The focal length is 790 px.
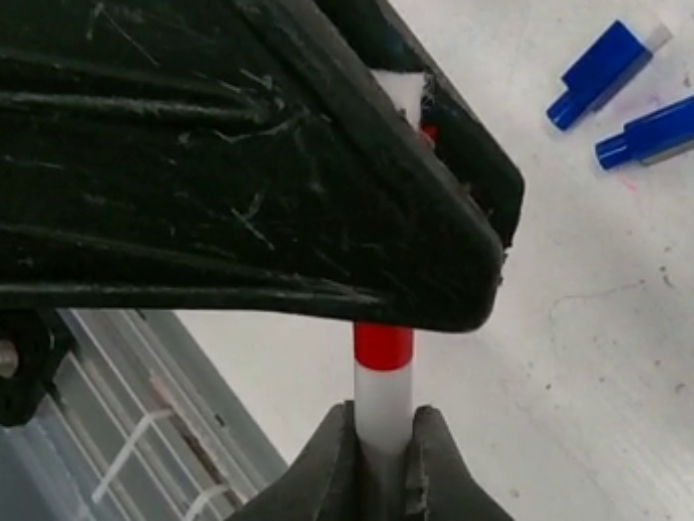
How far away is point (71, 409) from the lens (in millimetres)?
403

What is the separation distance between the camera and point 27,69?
9.4 cm

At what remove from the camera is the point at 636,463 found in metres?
0.230

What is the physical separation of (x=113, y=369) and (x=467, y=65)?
22.5cm

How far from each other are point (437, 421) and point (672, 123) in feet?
0.427

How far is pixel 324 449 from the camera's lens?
4.68 inches

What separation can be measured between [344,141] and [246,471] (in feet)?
0.896

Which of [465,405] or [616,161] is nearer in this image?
[616,161]

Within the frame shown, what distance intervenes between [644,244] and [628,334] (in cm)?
2.8

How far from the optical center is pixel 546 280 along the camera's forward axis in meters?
0.251

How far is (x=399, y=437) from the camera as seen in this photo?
13.0 cm

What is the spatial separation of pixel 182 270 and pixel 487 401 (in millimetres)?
181

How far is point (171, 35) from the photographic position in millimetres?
90

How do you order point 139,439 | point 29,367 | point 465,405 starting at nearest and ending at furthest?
point 465,405 → point 139,439 → point 29,367

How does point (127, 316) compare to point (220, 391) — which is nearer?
point (220, 391)

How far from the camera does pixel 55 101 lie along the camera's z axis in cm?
9.4

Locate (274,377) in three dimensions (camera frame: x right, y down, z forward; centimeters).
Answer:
(-2.9, 4.7, 31.9)

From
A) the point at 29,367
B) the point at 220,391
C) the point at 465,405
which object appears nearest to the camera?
the point at 465,405

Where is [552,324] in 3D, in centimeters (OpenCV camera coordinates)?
(6.6, 2.1, 24.9)

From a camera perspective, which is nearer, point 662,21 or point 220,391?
point 662,21

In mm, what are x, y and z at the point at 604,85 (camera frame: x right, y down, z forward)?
(75, -51, 229)

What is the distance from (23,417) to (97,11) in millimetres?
371

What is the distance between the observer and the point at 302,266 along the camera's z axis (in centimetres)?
9.9
